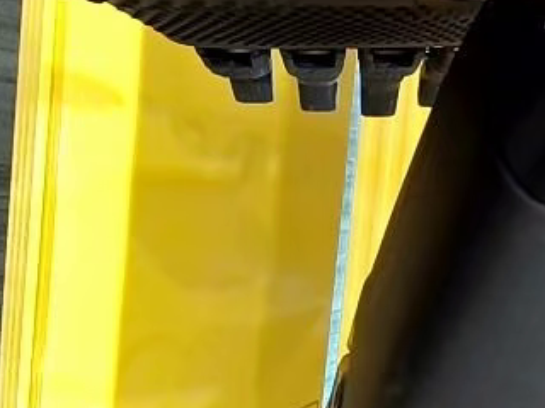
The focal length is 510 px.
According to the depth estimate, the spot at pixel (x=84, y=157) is 50.5 cm from the camera.
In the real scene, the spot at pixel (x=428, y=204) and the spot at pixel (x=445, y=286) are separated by 1.2 cm, point to point.
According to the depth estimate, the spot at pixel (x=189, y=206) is 60.1 cm from the camera.
